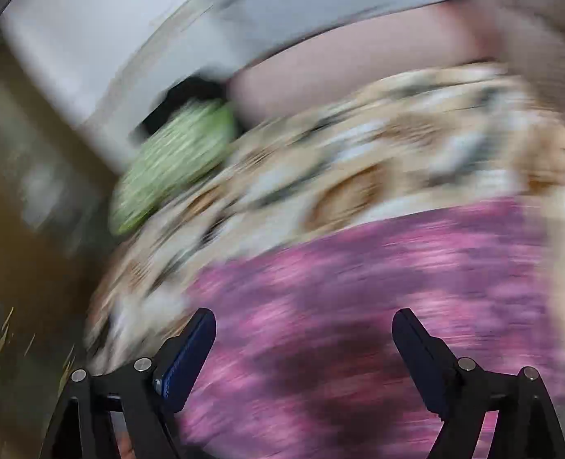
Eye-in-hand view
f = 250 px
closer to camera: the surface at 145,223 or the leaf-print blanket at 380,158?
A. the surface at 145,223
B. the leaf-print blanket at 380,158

B

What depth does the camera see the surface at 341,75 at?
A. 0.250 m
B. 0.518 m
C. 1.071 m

B

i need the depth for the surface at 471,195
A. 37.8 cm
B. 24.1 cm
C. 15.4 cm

B

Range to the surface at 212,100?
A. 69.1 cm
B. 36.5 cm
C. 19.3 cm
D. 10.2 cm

A

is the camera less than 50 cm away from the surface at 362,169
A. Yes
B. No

A

